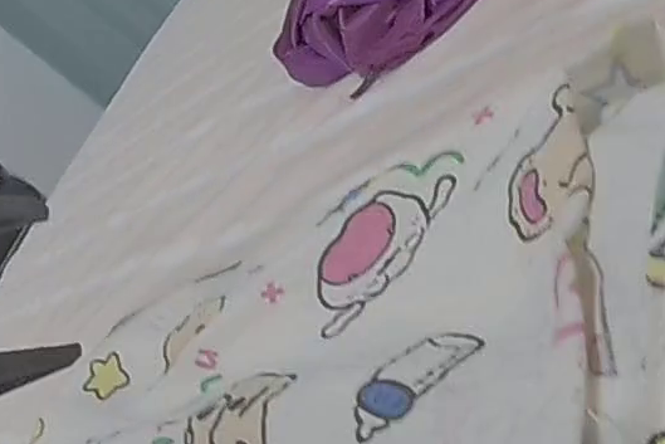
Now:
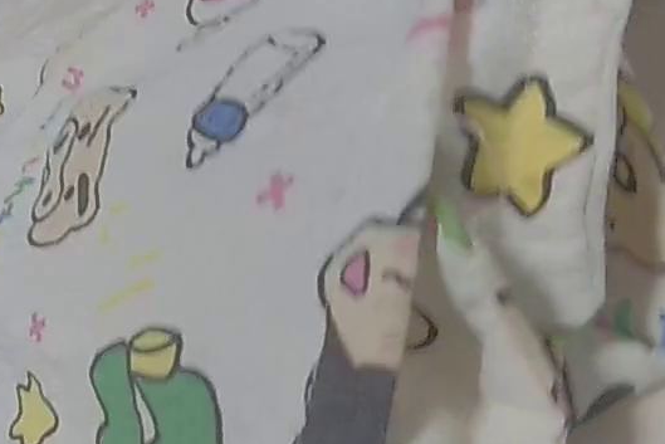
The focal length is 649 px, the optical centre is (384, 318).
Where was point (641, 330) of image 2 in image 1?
out of view
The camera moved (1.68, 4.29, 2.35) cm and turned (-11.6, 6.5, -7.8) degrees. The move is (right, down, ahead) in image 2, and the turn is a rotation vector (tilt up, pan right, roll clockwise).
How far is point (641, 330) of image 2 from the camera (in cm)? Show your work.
In image 1: out of view, so can't triangulate
Depth by eye: about 10.8 cm
